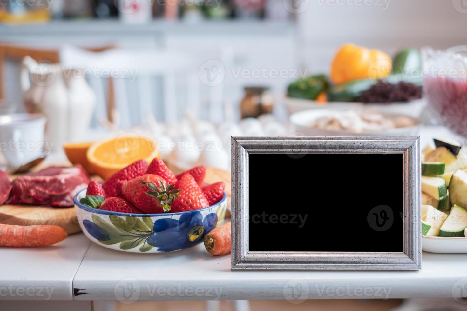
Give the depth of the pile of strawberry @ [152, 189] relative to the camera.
73.6 centimetres.
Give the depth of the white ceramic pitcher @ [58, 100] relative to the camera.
110.1 centimetres.
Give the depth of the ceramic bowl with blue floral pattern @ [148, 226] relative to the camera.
73.2 centimetres.
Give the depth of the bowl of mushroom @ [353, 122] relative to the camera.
98.3 centimetres.
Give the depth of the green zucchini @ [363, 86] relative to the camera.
123.7 centimetres.
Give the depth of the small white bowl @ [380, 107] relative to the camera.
117.8 centimetres.
